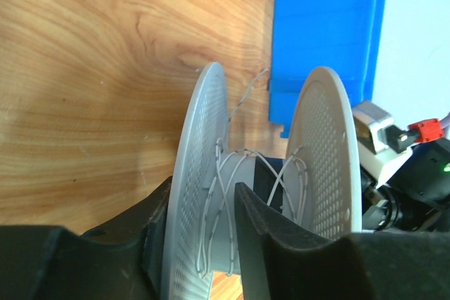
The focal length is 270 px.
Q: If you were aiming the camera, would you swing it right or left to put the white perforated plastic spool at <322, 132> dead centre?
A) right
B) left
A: A) right
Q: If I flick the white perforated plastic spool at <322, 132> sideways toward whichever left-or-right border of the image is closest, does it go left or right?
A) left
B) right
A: B) right
